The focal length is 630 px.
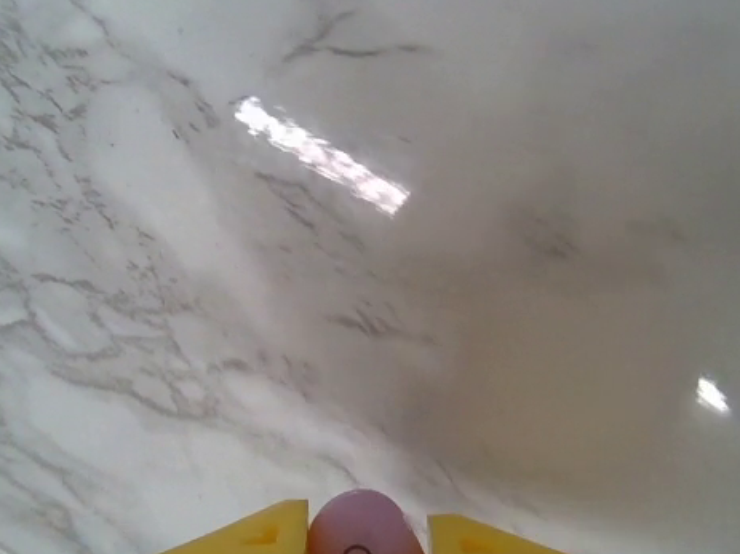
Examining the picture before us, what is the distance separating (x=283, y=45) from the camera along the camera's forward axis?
0.080m

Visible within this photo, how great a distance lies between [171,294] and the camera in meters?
0.106

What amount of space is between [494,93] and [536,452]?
53mm

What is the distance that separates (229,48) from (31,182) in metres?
0.048

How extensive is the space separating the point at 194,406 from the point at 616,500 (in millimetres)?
75

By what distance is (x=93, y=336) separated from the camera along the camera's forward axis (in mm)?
119

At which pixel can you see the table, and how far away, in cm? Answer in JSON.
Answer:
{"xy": [529, 150], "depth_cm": 7.4}

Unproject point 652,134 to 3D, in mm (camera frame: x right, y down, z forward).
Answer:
(31, -16, 69)

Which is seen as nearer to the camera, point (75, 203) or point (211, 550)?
point (211, 550)

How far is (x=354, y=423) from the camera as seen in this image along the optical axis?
0.342 ft

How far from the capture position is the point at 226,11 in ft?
0.264

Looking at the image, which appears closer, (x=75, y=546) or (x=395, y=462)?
(x=395, y=462)

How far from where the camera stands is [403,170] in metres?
0.081

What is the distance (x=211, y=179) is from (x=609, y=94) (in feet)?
0.182

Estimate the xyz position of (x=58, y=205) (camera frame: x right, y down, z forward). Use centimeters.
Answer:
(-5.3, -1.2, 10.7)

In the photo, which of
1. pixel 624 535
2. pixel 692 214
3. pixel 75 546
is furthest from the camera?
pixel 75 546

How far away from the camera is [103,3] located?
8.6 centimetres

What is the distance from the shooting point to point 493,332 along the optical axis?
0.087 metres
